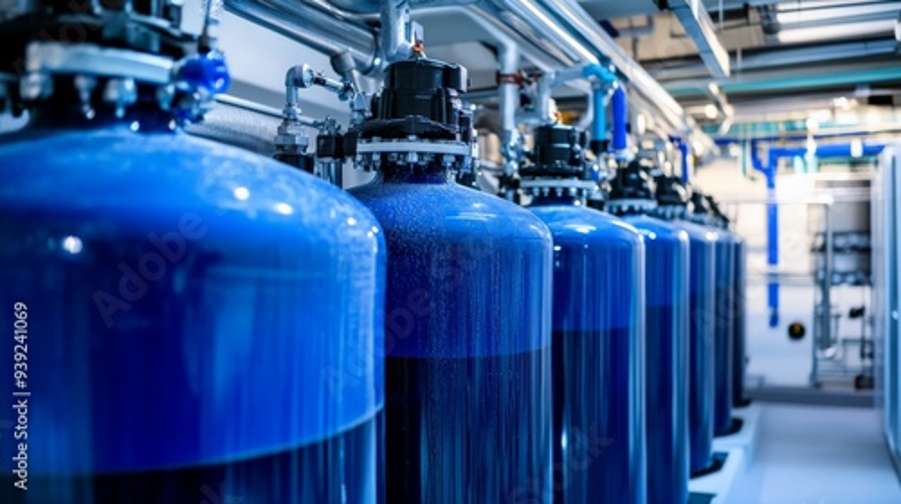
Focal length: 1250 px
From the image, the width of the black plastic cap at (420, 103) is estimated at 0.35 m.
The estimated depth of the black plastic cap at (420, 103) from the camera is 4.04 m.
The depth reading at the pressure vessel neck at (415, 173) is 4.14 m.
